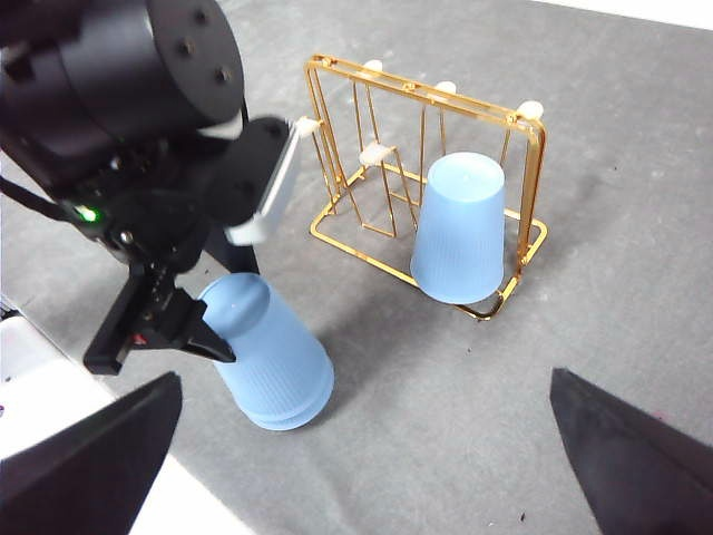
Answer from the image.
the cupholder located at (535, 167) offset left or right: 13 cm to the right.
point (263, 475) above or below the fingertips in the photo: Below.
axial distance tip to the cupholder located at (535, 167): 27 cm.
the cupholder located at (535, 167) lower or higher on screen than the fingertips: Higher.
